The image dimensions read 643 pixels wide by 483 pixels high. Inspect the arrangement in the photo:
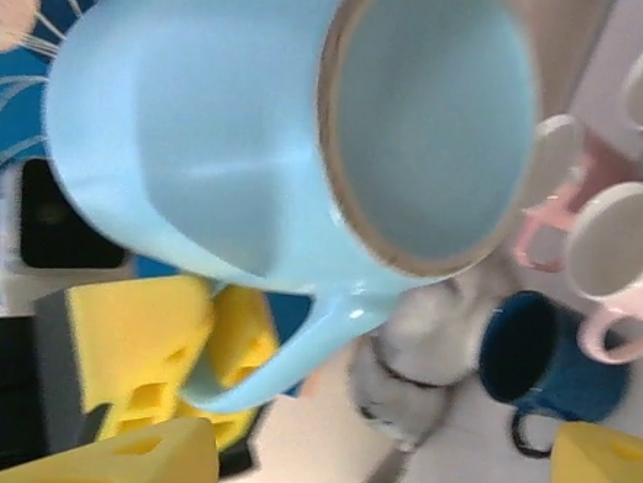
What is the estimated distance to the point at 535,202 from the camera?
0.424 m

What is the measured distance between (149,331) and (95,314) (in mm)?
16

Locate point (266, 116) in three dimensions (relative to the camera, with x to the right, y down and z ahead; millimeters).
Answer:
(-8, -19, 90)

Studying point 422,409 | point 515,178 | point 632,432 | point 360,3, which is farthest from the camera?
point 422,409

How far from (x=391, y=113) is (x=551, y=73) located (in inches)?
27.38

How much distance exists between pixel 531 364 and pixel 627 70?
32.3 centimetres

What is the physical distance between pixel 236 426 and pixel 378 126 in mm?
130

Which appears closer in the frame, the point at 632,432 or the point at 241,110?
the point at 241,110

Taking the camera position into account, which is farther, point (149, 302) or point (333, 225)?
point (149, 302)

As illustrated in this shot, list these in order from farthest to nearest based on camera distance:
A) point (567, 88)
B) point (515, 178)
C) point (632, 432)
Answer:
point (567, 88)
point (632, 432)
point (515, 178)

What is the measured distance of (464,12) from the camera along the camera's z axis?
9.7 centimetres

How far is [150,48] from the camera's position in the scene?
0.110 meters

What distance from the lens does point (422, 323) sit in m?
0.532

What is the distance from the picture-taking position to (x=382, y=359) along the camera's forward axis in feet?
1.908

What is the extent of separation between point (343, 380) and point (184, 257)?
57.0cm

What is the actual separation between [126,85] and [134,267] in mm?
137

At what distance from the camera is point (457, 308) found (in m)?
0.526

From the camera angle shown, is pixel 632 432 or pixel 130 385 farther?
pixel 632 432

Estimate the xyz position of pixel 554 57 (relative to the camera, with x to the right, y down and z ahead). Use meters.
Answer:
(0.296, -0.233, 0.699)

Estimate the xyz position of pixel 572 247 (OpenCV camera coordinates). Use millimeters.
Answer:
(174, 4, 383)

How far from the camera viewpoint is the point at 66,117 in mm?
140

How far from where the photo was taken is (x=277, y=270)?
10.9 centimetres

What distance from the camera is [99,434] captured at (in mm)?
156
